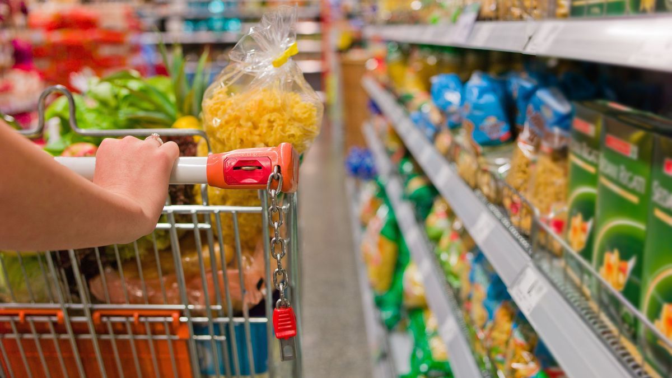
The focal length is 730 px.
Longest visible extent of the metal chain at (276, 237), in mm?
168 millimetres.
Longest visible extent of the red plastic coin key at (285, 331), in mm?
64 millimetres.
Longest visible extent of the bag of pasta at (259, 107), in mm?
337 millimetres.
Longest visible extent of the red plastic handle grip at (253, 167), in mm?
106 millimetres.
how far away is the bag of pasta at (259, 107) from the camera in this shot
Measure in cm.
Depth: 99.2 centimetres.
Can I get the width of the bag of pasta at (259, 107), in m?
Somewhere near 0.188 metres.
